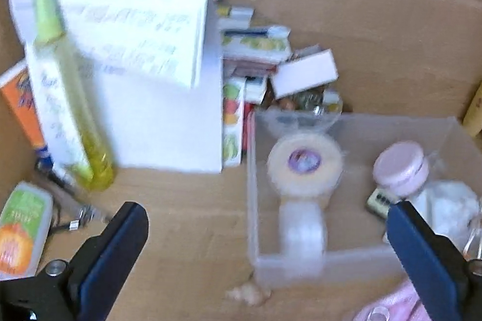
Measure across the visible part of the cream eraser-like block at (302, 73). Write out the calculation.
True size ≈ 3.4 cm
Opposite edges: (298, 59), (307, 88)
Size in the image = sqrt((307 - 298)^2 + (88 - 59)^2) = 30 px
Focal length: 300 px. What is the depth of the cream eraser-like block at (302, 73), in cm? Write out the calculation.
Distance = focal length * true size / size in the image = 300 * 3.4 / 30 = 34.0 cm
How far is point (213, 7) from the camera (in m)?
0.190
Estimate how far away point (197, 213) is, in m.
0.284
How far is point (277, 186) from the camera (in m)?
0.250
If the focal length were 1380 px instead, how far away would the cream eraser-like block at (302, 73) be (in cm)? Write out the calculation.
Distance = focal length * true size / size in the image = 1380 * 3.4 / 30 = 156.4 cm
